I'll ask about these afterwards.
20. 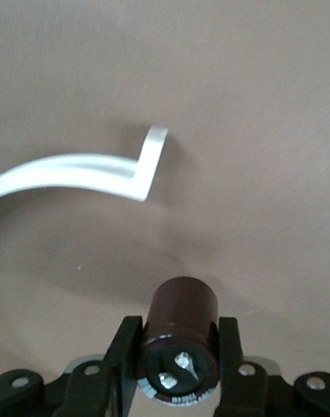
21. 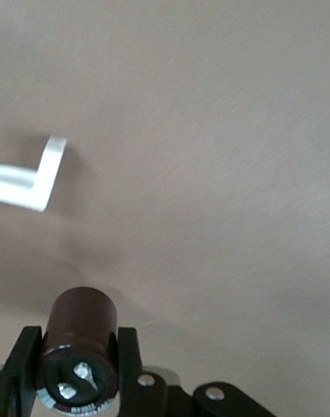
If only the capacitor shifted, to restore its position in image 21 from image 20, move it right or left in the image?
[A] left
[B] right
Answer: [A] left
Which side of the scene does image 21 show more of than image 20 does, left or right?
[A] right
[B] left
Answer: [A] right
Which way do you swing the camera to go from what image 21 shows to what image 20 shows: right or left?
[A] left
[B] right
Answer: [A] left
